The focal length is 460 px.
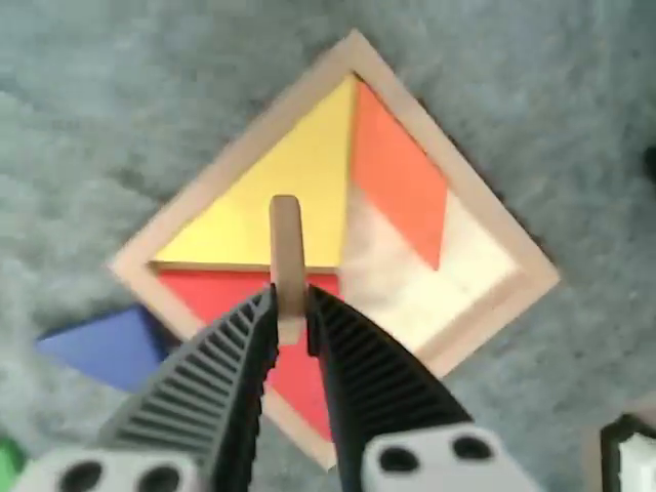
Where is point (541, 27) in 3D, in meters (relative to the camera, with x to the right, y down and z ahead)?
(0.076, -0.073, 0.159)

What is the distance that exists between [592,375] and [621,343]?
0.017 metres

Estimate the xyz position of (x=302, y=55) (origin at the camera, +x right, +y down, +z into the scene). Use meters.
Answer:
(-0.005, -0.063, 0.158)

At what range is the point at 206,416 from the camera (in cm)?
8.2

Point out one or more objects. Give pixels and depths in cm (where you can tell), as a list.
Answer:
- yellow triangle [270, 192]
- dark blue triangle [104, 342]: 17.0 cm

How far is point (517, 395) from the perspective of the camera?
195mm

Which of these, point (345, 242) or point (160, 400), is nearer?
point (160, 400)

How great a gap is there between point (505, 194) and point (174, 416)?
0.141m

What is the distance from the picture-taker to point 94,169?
16.7 cm

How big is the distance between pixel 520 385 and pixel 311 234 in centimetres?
11.1

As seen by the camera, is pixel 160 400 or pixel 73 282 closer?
pixel 160 400

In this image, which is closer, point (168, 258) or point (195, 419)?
point (195, 419)

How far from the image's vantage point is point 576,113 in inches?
6.58

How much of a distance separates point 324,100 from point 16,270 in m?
0.128

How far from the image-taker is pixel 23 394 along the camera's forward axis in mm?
187

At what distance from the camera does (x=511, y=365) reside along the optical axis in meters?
0.192

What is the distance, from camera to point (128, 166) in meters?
0.167

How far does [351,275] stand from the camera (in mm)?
172
